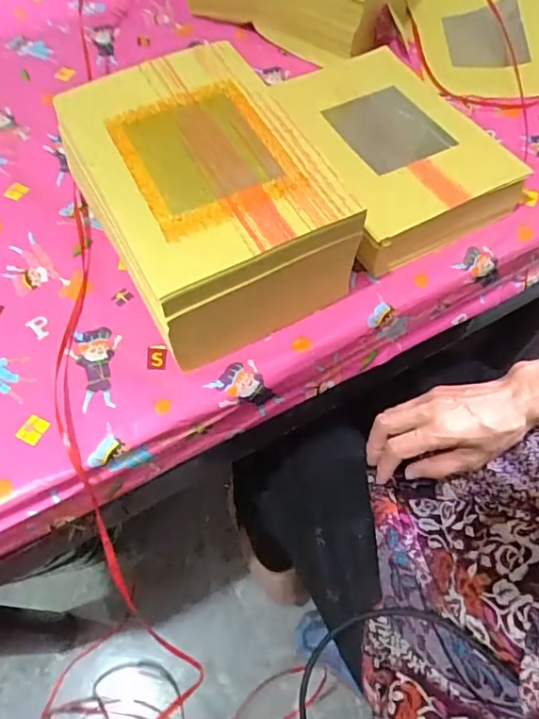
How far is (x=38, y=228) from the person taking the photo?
50.2 cm

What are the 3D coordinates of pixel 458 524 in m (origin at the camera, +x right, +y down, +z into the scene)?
(0.160, 0.139, 0.447)

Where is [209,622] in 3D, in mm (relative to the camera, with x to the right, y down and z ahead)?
(-115, 504, 1016)

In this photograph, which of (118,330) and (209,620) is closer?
(118,330)

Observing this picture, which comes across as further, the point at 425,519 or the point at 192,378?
the point at 425,519

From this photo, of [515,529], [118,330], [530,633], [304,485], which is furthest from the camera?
[304,485]

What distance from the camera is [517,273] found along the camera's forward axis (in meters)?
0.516

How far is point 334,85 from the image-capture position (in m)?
0.555

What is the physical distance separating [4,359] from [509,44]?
2.295 feet

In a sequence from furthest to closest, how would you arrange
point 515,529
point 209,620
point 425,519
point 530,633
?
point 209,620, point 425,519, point 515,529, point 530,633

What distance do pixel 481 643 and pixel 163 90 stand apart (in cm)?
50.2

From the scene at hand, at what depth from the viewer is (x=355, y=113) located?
0.519 meters

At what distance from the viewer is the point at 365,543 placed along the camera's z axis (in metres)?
0.498

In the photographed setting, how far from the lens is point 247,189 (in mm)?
383

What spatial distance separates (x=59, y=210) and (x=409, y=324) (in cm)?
35.1

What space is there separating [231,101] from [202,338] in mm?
203

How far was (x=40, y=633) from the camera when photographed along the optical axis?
2.796 ft

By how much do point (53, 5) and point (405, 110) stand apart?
53.9 cm

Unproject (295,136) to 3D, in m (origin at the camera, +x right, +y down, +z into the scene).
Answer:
(0.020, -0.173, 0.410)

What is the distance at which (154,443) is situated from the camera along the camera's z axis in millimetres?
410

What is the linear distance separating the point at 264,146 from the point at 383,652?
420 mm

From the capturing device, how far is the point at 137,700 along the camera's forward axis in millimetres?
954

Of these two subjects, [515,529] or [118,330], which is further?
[118,330]
